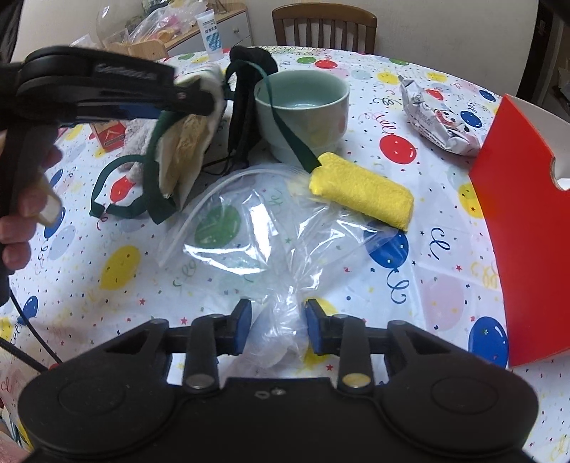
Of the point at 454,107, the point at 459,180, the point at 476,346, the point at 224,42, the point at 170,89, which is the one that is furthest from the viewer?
the point at 224,42

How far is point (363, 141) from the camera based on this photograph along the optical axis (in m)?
0.263

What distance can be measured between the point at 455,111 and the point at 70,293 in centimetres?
53.7

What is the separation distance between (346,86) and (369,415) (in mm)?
235

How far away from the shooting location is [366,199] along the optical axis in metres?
0.192

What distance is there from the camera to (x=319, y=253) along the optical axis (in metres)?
0.191

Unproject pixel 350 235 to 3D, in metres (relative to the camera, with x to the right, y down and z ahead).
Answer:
(0.055, -0.006, 0.198)

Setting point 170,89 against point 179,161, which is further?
point 179,161

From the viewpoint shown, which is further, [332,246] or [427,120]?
[427,120]

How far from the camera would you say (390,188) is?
19.5cm

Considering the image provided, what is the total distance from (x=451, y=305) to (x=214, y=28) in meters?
0.604

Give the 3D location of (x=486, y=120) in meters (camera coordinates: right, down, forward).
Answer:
(0.318, -0.187, 0.280)

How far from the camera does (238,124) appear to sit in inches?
8.28

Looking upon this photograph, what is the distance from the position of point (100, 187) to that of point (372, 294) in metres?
0.264

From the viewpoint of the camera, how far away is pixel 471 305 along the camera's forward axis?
0.525 ft

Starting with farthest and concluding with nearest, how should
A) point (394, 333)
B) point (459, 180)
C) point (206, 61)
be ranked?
point (206, 61) → point (459, 180) → point (394, 333)

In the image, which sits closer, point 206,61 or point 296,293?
point 296,293

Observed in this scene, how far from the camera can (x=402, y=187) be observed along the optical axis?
0.198 meters

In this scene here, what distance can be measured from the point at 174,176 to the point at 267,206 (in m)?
0.077

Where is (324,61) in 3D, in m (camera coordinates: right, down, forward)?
(0.081, -0.326, 0.391)

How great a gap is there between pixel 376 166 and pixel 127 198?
266 millimetres

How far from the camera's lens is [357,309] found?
17.3 cm

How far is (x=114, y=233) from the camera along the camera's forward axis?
237mm
